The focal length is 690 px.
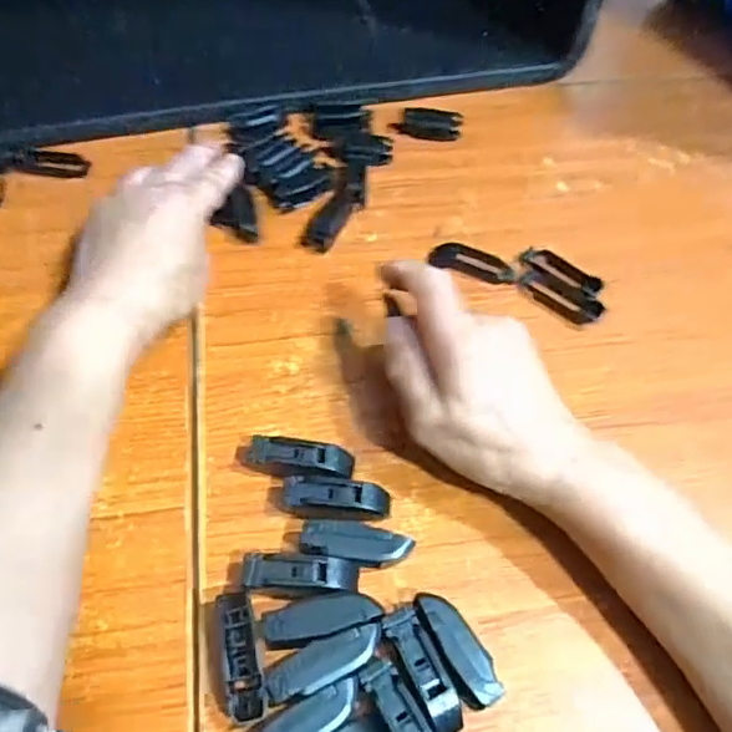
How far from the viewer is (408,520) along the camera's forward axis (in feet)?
1.18

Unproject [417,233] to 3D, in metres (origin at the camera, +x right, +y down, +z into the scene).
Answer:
(0.036, -0.091, 0.478)

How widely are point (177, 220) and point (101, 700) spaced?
9.68 inches

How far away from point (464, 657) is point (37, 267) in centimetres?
35.0

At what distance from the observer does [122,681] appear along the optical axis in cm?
31.1

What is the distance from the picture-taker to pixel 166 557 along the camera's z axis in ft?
1.13

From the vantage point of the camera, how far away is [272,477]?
1.216ft

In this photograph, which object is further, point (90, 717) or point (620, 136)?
point (620, 136)

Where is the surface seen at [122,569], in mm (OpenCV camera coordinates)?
(-119, 99, 340)

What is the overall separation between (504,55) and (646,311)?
24.9 cm

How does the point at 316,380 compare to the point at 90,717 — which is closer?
the point at 90,717

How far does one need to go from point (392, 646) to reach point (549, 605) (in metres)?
0.08

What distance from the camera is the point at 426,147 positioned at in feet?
1.72

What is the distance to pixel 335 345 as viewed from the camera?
0.42 m

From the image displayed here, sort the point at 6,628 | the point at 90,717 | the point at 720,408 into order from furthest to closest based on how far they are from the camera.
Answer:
the point at 720,408
the point at 90,717
the point at 6,628

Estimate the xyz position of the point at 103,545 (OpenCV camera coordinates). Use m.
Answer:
(-0.130, 0.089, 0.345)

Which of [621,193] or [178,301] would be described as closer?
[178,301]

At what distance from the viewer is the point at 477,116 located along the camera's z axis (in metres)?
0.54

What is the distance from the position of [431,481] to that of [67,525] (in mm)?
180

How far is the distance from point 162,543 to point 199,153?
0.26m

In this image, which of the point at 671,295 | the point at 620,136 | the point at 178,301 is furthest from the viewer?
the point at 620,136

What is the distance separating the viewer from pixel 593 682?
1.053 feet

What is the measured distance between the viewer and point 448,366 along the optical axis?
336 millimetres
